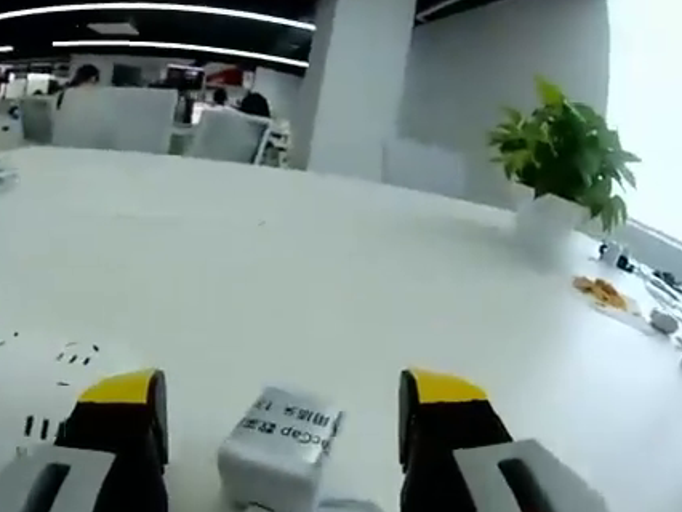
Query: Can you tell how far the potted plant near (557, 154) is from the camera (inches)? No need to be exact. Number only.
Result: 20
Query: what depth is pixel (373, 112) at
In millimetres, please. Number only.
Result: 2557
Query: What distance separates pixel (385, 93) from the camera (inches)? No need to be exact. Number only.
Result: 99
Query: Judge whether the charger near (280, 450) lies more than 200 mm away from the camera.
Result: no
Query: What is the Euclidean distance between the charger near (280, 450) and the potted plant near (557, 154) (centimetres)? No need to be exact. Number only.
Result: 65
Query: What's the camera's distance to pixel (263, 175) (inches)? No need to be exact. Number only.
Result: 30
